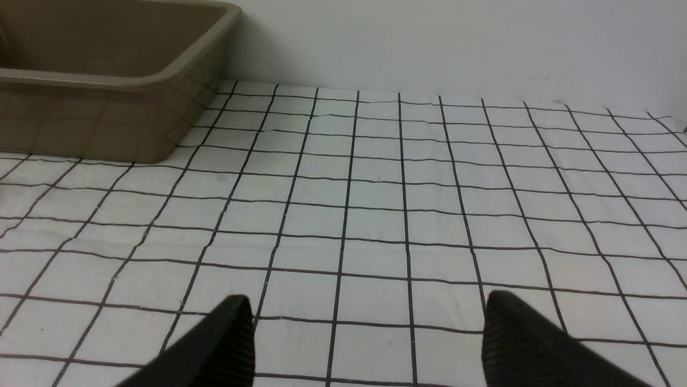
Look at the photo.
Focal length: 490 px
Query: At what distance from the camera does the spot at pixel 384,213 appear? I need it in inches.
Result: roughly 15.3 inches
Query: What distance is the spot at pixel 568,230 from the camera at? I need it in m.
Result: roughly 0.378 meters
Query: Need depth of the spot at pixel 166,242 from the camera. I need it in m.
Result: roughly 0.350 meters
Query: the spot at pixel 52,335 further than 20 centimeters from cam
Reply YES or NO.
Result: YES
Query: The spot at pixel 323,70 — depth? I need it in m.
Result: roughly 0.571 meters
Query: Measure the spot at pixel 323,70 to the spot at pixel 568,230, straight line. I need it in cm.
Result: roughly 33.0 centimeters
